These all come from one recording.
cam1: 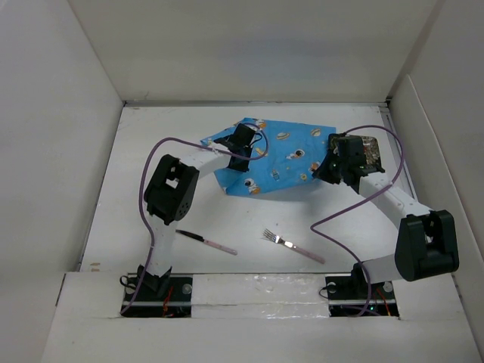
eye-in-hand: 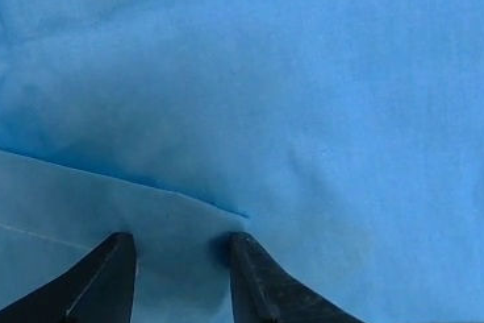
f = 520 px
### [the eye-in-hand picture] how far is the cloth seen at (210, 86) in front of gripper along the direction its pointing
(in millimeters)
22

